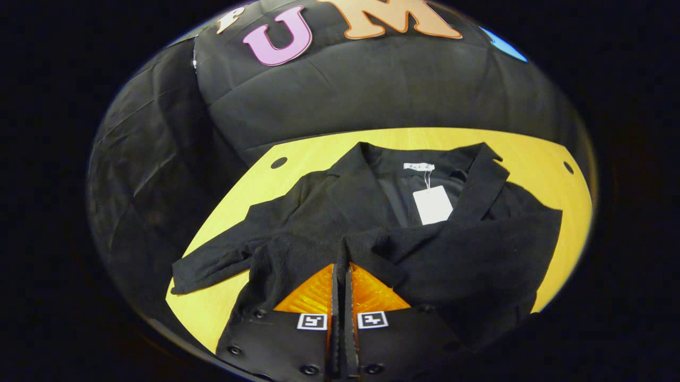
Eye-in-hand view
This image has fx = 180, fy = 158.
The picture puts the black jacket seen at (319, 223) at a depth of 232 millimetres.
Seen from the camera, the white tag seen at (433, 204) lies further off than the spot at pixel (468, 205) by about 44 millimetres.
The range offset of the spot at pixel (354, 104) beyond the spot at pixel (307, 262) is 246 millimetres.
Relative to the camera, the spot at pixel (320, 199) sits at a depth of 264 millimetres.
